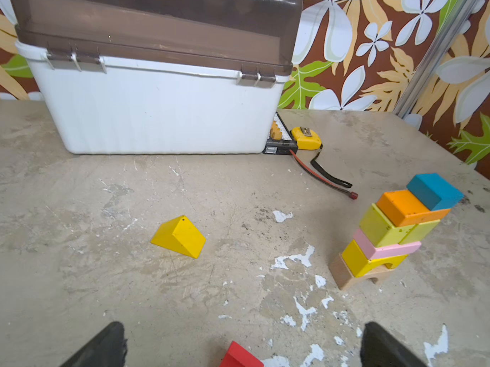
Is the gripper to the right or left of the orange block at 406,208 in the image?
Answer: left
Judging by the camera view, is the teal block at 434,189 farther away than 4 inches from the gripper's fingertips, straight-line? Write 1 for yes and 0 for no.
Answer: 1
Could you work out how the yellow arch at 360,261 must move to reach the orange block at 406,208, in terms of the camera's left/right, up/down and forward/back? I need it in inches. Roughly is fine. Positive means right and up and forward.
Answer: [1, 2, -2]
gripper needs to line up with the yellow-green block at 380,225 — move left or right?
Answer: right
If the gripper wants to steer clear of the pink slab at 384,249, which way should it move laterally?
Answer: left
